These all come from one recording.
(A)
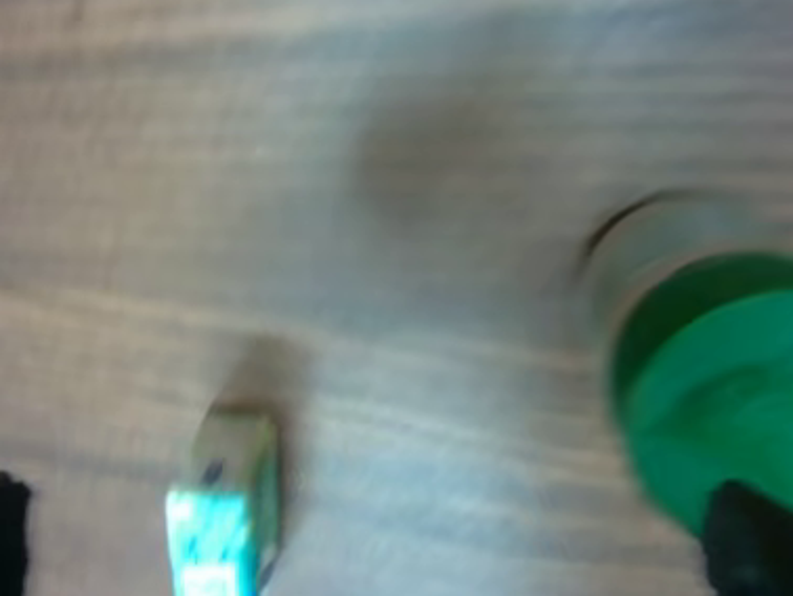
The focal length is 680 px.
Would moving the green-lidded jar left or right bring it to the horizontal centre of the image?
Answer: Left.
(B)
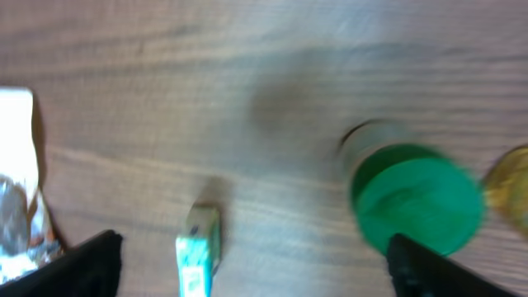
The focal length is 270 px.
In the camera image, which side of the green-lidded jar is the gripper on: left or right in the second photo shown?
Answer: Left.
